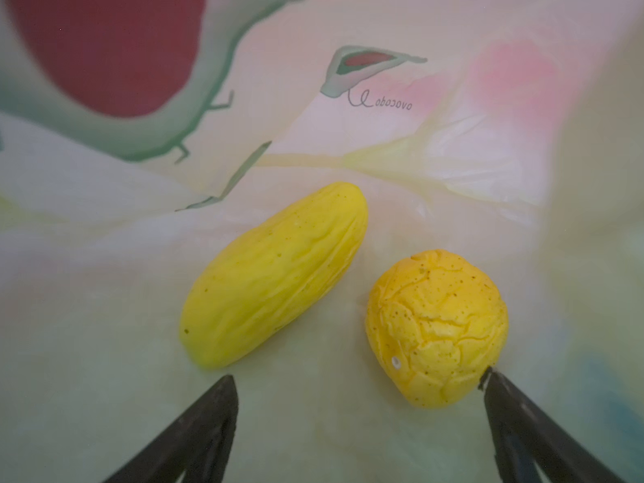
To line the yellow fruit seen at x=284, y=263 up with the gripper, the robot's other arm would have to move it in this image to the right.
If the dimpled yellow-orange fruit seen at x=436, y=324 were picked up and set down at the yellow fruit seen at x=284, y=263, it would have traveled across the image to the left.
